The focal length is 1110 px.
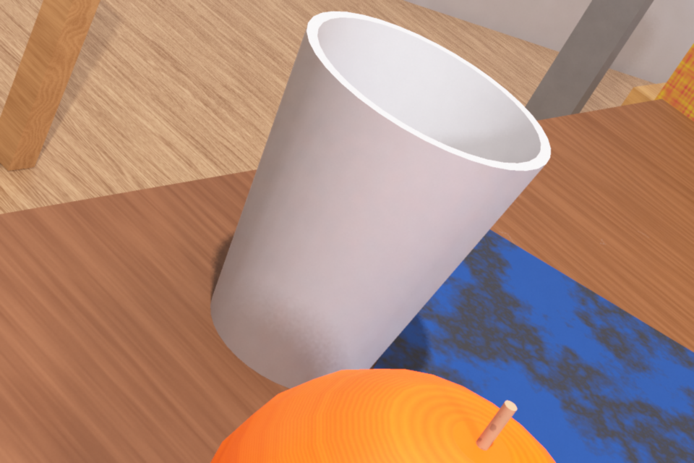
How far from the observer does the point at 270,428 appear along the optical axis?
0.20 metres

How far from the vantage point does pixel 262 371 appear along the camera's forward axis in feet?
1.03

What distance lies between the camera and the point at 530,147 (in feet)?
1.00

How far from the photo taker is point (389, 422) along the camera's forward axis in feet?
0.65

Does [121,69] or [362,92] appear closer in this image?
[362,92]

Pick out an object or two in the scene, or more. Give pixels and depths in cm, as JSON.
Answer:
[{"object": "cup", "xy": [366, 197], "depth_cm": 27.6}]

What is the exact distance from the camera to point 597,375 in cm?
40.7

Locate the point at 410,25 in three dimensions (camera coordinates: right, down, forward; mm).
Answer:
(214, -689, 3716)

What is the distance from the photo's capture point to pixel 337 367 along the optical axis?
0.31m

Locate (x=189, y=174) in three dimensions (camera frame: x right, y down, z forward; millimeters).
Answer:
(-317, -114, 2236)

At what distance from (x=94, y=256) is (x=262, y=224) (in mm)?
57

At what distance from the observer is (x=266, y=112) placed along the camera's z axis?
2641 millimetres

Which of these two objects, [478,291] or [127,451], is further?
[478,291]

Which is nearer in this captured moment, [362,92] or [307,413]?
[307,413]

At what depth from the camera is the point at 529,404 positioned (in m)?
0.37

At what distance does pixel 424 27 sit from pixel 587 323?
341.4 centimetres

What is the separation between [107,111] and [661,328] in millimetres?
1945

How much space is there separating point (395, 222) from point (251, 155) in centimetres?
216.4
